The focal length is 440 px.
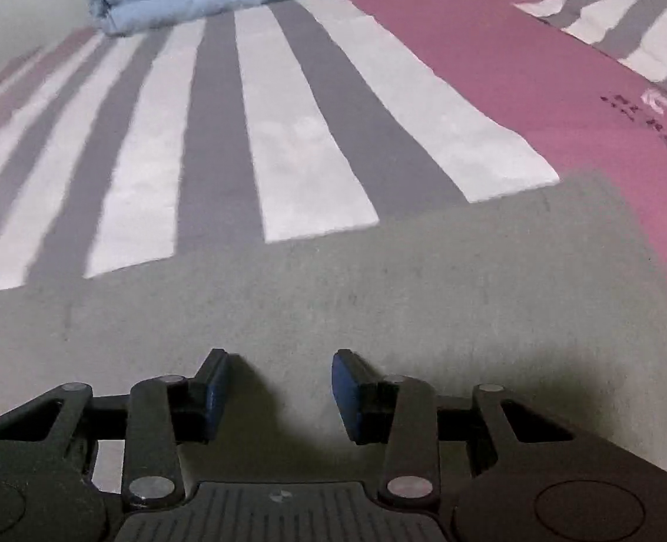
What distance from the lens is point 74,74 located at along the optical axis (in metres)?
0.500

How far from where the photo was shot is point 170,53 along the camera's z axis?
46.4 cm

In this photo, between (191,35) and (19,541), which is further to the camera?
(191,35)

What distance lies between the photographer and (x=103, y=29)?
0.608 metres

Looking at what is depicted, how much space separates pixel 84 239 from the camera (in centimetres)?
22.4

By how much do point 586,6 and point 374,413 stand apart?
57.7 cm

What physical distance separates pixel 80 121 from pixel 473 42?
40.1 cm

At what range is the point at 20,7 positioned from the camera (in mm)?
1093

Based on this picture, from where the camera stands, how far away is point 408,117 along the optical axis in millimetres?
282

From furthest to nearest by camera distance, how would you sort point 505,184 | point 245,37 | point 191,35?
point 191,35 > point 245,37 > point 505,184

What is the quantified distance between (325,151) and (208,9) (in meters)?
0.525

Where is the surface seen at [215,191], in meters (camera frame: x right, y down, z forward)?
(-0.067, -0.045, 0.242)

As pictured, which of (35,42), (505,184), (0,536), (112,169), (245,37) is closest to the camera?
(0,536)

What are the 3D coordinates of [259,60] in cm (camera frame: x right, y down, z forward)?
(-6.8, -20.4, 38.9)

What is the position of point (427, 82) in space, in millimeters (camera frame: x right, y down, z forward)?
(77, -147, 322)

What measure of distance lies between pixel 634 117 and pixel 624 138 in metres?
0.048

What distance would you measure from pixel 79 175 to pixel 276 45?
25.6 centimetres

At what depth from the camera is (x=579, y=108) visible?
0.928 feet

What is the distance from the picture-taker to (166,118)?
32.3 centimetres

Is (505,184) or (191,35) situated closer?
(505,184)

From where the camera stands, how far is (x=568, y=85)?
1.024 feet

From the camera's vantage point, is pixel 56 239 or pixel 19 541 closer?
pixel 19 541

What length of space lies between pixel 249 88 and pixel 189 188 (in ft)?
0.467
